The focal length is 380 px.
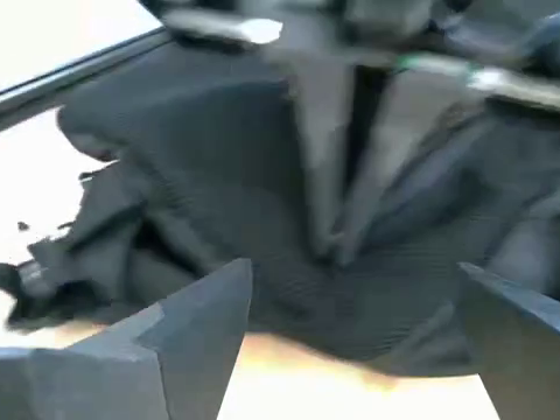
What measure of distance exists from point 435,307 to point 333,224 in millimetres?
65

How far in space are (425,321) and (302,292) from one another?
5.8cm

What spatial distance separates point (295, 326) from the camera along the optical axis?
177 millimetres

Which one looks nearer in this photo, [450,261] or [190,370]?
[190,370]

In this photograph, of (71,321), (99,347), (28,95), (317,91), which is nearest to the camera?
(99,347)

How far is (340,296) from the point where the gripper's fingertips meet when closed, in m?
0.07

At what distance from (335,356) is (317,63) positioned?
12.6 cm

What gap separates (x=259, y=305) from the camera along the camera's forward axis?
18.0cm

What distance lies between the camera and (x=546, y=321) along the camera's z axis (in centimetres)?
6.4

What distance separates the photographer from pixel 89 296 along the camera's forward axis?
19.4cm

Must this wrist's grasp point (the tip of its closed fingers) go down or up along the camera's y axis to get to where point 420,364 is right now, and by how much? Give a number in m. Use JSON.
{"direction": "down", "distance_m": 0.052}

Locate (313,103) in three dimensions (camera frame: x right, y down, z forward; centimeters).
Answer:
(1.3, -4.1, 14.4)

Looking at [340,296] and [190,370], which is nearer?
[190,370]

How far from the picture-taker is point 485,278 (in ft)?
0.28

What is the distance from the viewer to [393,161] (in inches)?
5.86

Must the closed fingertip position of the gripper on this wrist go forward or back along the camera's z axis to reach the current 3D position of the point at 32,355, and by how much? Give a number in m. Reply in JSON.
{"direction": "back", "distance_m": 0.071}

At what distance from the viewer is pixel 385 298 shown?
0.576ft

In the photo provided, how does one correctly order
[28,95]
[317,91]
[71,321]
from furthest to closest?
[28,95] > [71,321] > [317,91]

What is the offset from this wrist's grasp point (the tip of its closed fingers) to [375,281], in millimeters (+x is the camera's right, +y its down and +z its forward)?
(25, 15, 72)

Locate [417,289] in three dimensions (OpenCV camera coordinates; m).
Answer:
(0.066, 0.038, 0.175)

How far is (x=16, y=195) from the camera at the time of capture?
0.26m

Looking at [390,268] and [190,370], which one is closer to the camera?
[190,370]

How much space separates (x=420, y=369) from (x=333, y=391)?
0.04m

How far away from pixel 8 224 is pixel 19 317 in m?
0.08

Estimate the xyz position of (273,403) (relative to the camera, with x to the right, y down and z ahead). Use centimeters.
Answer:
(-0.3, 8.6, 16.8)

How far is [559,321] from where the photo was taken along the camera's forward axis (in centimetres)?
6.4

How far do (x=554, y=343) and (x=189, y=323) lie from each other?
0.212ft
